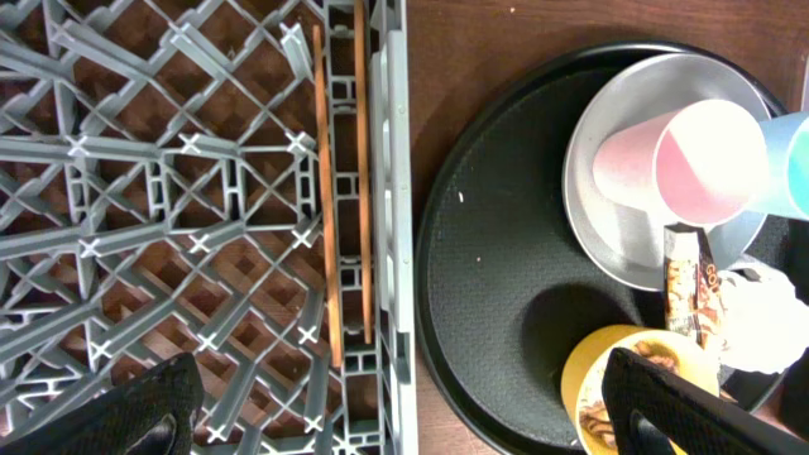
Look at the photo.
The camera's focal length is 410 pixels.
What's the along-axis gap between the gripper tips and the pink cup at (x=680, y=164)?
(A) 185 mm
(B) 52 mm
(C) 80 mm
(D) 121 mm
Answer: A
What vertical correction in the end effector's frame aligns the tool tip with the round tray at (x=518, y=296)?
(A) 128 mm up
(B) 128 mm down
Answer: B
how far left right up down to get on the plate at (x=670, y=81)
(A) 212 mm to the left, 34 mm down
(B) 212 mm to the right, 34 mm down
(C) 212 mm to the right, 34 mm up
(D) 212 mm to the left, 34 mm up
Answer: C
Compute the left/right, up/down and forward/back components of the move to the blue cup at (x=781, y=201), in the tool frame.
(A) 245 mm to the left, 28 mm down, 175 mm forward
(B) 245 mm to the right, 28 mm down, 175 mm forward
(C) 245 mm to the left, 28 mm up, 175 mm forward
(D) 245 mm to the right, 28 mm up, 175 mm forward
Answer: B
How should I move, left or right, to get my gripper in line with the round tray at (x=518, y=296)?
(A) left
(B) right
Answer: B
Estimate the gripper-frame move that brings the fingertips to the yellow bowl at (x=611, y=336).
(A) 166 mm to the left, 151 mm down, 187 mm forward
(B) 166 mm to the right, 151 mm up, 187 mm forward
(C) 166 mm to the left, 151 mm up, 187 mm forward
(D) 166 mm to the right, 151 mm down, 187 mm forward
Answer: D
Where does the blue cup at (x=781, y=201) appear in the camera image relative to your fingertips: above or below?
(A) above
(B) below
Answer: A
